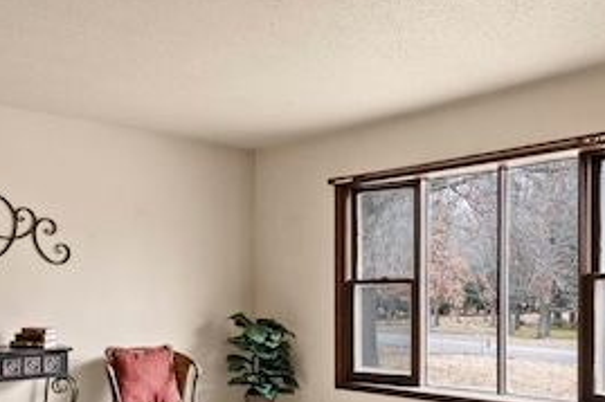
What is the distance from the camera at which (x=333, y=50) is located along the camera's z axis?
12.5 feet

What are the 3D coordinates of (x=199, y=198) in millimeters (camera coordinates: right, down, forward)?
(-831, -6, 5849)

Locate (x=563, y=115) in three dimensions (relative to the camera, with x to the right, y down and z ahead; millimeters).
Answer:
(1467, -465, 4324)

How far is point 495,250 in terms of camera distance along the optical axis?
4.75 metres

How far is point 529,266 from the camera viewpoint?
4558 millimetres

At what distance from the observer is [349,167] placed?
18.1 feet

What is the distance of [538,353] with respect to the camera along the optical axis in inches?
175

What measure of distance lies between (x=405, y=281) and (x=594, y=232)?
1382 mm

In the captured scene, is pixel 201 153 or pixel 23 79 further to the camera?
pixel 201 153

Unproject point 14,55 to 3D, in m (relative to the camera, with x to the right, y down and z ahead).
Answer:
(-1.49, -0.75, 3.83)

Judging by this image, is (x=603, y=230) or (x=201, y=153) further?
(x=201, y=153)

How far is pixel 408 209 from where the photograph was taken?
5.26 m

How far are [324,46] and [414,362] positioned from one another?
237 cm

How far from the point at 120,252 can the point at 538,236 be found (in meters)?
2.86

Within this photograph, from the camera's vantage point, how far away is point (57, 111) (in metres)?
4.96

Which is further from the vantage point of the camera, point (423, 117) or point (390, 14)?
point (423, 117)

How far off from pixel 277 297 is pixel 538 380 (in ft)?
7.32

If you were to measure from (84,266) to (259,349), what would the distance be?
4.83 ft

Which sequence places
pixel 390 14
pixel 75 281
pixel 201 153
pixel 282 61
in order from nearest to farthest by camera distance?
pixel 390 14
pixel 282 61
pixel 75 281
pixel 201 153

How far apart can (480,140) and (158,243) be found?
2445mm

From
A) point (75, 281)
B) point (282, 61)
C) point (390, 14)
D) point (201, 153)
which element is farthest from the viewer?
point (201, 153)

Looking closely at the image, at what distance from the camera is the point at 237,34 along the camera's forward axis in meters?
3.58

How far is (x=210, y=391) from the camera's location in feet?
18.7
